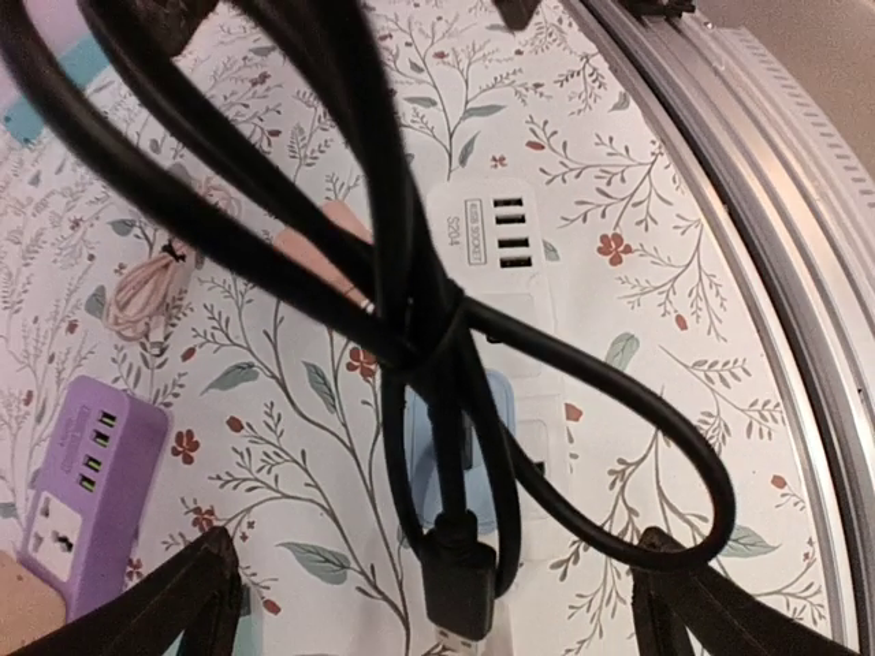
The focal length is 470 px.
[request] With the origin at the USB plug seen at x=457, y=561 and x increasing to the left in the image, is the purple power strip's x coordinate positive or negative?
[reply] positive
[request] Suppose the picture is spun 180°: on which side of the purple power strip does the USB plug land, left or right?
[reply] left
